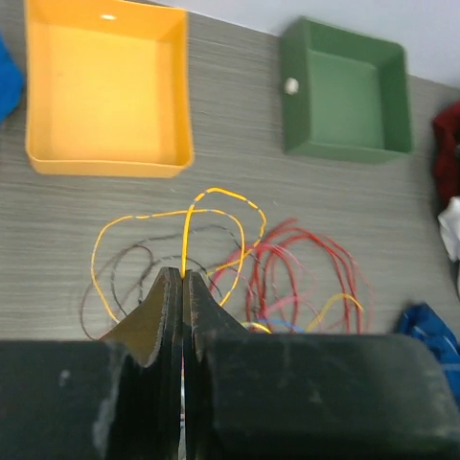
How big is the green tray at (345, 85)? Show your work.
Actual span ≈ 19.4 cm
Edges: (343, 30), (348, 160)
Span in the image = √((348 − 343)² + (160 − 30)²) = 130 px
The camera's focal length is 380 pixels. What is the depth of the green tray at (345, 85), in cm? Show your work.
Depth = focal length × actual span ÷ span in the image = 380 × 19.4 ÷ 130 = 56.7 cm
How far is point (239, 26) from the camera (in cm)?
55.8
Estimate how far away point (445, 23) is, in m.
0.541
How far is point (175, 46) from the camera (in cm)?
48.6
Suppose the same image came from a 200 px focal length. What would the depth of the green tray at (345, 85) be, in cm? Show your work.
Depth = focal length × actual span ÷ span in the image = 200 × 19.4 ÷ 130 = 29.8 cm
